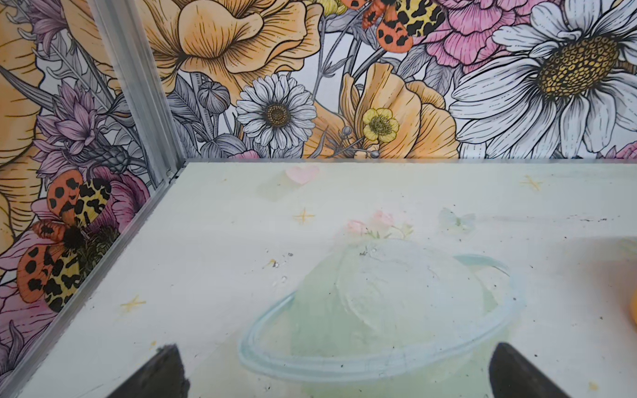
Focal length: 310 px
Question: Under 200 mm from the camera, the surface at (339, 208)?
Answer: No

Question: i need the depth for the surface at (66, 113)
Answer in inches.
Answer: 14.9 in

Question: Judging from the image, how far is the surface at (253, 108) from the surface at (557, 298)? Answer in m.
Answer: 0.461 m

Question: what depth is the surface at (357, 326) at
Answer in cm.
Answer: 28.6 cm

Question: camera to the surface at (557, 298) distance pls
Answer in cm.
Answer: 29.1 cm

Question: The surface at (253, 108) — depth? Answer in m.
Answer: 0.508 m

